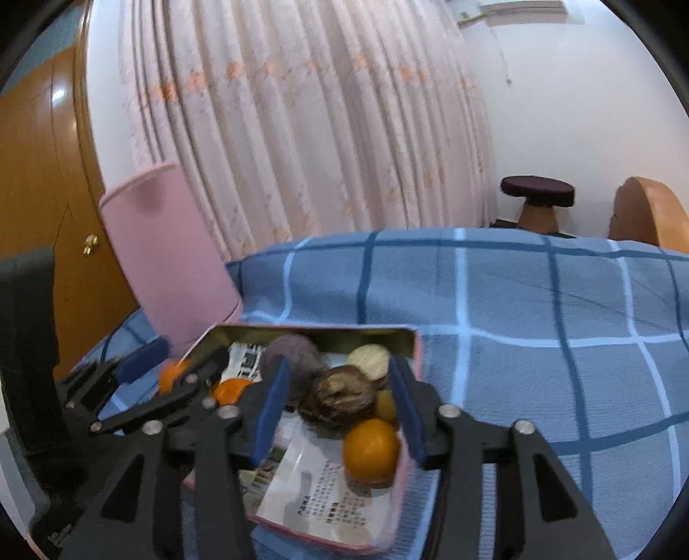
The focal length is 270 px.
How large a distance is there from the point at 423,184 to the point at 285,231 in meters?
0.922

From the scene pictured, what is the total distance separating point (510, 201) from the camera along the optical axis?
192.8 centimetres

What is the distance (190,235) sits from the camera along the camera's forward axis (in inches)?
10.79

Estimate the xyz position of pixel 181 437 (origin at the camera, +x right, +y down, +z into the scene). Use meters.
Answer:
(-0.049, 0.045, 0.063)

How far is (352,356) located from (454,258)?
0.500 feet

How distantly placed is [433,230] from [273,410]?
0.265m

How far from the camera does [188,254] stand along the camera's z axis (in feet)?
0.896

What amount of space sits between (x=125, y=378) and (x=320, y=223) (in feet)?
3.648

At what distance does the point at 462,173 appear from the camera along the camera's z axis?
1663mm

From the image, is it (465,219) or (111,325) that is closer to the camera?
(111,325)

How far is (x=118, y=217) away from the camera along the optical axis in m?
0.210

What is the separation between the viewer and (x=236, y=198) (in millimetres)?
862

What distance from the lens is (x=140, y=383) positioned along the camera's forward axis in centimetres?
25.6

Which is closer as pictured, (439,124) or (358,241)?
(358,241)

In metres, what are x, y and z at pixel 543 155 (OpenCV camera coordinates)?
(1.759, -1.188, 1.480)

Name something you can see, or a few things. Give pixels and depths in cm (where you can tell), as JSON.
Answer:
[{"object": "pink-rimmed metal tin", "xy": [411, 345]}, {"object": "blue checked cloth", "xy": [538, 310], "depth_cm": 20.0}, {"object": "brown wrinkled fruit", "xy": [338, 399], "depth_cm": 14.1}, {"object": "pale slice", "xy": [368, 360], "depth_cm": 18.5}]

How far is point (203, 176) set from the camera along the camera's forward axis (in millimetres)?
791

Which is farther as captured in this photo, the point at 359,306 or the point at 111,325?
the point at 111,325
